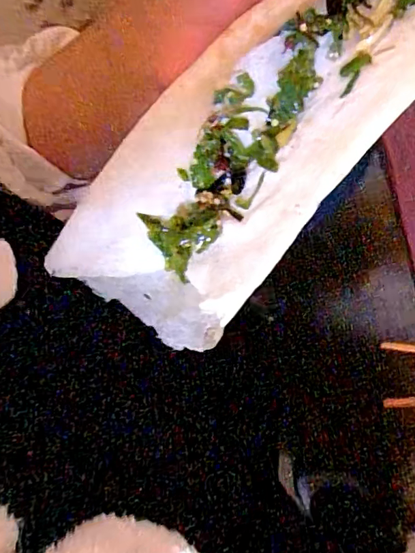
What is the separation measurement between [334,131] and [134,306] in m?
0.155

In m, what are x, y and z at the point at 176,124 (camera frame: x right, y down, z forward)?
(-0.016, -0.085, 0.257)

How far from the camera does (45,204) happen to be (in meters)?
0.339

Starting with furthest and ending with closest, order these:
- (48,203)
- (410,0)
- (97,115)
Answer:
(97,115), (48,203), (410,0)

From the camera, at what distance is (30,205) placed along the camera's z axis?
339mm

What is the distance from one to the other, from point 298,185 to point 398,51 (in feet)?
0.292

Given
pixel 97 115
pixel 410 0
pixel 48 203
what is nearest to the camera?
pixel 410 0

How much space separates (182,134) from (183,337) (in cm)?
11.2

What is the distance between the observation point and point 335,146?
0.223 meters

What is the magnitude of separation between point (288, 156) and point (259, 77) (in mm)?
48

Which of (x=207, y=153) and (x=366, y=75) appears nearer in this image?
(x=366, y=75)

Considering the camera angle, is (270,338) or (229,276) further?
(270,338)

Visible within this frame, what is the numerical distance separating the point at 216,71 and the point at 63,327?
0.227m

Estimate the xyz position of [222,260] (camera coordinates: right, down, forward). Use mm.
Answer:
(9, -11, 255)

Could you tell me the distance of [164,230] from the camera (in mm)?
268

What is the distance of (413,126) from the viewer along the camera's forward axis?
1.146ft

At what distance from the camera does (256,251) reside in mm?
245

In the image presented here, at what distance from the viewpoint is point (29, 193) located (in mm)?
336

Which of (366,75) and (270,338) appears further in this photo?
(270,338)

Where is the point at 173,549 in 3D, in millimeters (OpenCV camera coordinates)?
(-11, 117, 237)

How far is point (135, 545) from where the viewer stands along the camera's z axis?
0.763ft

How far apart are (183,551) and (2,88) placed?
28.0 centimetres

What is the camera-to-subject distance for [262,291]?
0.400 m
